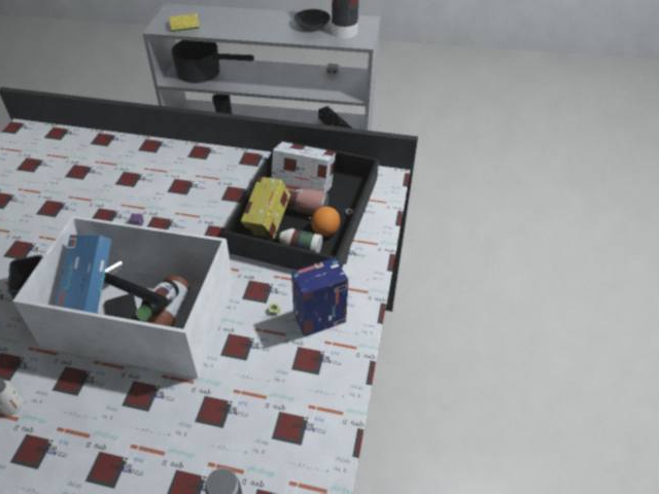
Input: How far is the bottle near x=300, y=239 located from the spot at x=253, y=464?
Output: 0.56m
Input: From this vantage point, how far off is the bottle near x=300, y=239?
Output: 1.50m
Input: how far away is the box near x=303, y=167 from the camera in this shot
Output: 1.63m
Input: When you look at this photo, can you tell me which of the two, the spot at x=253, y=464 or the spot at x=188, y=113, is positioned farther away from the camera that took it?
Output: the spot at x=188, y=113
